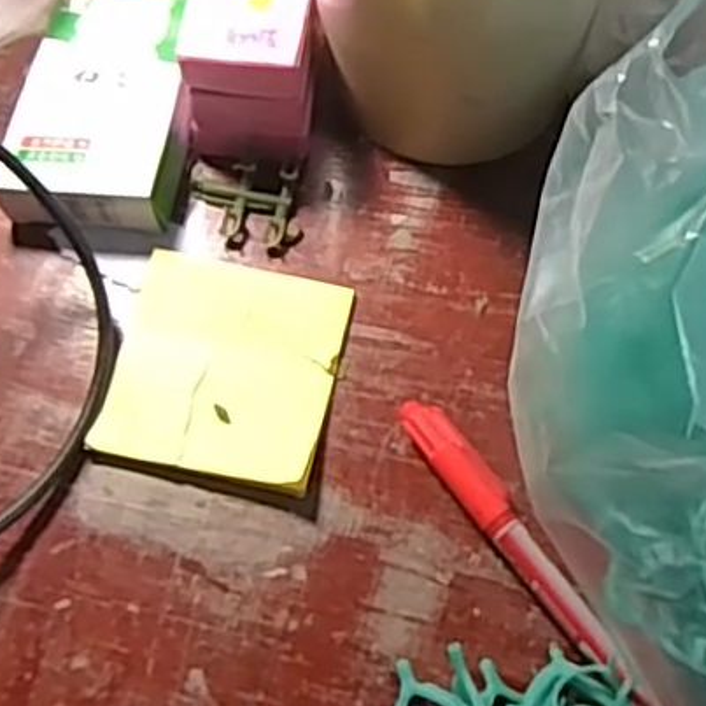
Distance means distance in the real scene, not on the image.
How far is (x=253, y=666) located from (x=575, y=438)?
138 millimetres

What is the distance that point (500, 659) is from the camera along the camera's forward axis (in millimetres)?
327

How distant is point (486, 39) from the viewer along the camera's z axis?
322 millimetres

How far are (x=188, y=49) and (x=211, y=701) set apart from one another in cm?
21.0

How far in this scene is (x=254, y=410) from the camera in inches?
14.17

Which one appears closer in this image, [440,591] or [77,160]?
[440,591]

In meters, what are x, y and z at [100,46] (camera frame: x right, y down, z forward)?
(-0.099, -0.120, 0.396)

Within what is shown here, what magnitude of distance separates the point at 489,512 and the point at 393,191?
130mm

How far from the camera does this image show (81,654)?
13.05 inches

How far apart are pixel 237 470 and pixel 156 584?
0.042 m

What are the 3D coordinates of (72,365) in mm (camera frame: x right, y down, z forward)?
(-98, 3, 371)

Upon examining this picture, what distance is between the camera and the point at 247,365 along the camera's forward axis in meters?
0.367

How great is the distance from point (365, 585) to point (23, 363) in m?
0.141

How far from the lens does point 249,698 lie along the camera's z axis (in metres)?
0.325

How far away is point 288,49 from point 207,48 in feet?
0.094

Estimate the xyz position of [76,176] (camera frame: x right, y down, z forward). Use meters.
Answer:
(-0.099, -0.064, 0.370)

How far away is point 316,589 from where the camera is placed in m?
0.337

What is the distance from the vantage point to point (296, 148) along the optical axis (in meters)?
0.390

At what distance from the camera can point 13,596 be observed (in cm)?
33.8
